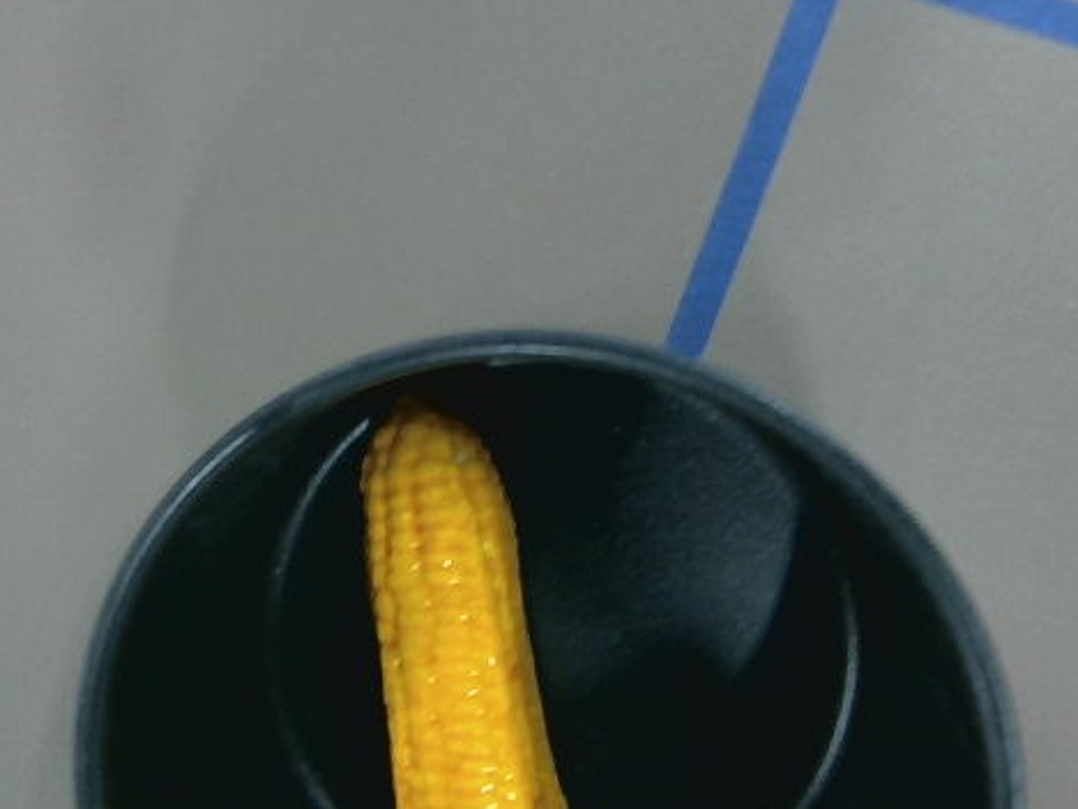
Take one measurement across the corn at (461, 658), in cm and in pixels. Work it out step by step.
True size ≈ 3.4 cm
Endpoints: (383, 668), (530, 650)
Apparent size = √((530 - 383)² + (668 - 650)²) = 148 px
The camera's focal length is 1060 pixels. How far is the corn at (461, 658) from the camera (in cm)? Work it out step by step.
Distance = focal length · true size / apparent size = 1060 · 3.4 / 148 = 24.4 cm
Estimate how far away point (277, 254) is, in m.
0.28
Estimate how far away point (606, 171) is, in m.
0.27
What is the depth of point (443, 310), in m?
0.28
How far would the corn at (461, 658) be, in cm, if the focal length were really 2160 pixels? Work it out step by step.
Distance = focal length · true size / apparent size = 2160 · 3.4 / 148 = 49.6 cm
